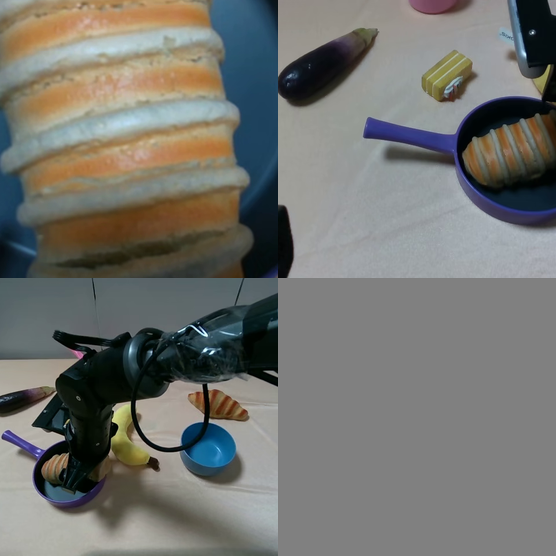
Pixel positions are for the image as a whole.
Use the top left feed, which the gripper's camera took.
How far into the scene is the tan-brown ridged bread loaf at (x=122, y=140), counting from the camera? Report lengths in cm. No need to be exact. -> Roughly 8 cm
Quick one: depth of the spot at (x=65, y=98)? Report lengths in cm. No need to be exact. -> Roughly 8 cm
Give the depth of the spot at (x=142, y=188) relative to the camera. Report lengths in cm. No need to be exact. -> Roughly 8 cm
What distance is the spot at (x=58, y=99) from the camera at? Report lengths in cm. No need to be exact. -> Roughly 8 cm
